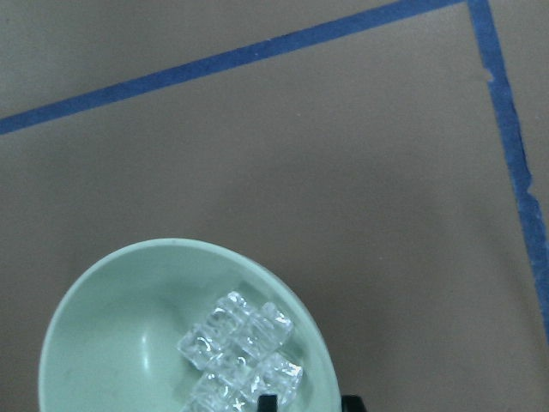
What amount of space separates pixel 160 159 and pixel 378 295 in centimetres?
14.0

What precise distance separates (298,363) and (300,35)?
168 millimetres

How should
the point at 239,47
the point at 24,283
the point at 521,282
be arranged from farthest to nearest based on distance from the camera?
the point at 24,283
the point at 239,47
the point at 521,282

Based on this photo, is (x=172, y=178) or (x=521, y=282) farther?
(x=172, y=178)

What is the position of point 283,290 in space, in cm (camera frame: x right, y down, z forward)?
(0.3, 3.5, 16.3)

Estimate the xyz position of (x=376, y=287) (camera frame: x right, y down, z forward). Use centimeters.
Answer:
(5.1, 4.2, 20.2)

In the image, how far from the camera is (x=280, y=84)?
214 millimetres

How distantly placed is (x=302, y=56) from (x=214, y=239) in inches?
4.32

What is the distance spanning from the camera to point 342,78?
20.7cm

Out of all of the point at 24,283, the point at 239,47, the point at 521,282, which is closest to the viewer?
the point at 521,282

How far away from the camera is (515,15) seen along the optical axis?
19.2cm

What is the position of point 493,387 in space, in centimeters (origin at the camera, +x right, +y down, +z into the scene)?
(10.5, 8.8, 19.0)

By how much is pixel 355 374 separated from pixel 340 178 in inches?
3.97

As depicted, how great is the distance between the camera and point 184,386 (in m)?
0.21

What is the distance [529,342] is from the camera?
18.7 centimetres

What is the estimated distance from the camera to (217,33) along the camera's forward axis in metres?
0.22

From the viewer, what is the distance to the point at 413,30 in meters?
0.20

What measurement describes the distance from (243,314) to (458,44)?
17.2cm

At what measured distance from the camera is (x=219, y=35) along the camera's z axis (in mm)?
221

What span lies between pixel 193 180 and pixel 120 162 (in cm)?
4.7

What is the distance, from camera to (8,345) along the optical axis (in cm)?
24.3

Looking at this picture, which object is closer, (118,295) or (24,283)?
(118,295)

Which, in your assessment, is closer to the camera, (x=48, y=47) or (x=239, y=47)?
(x=239, y=47)
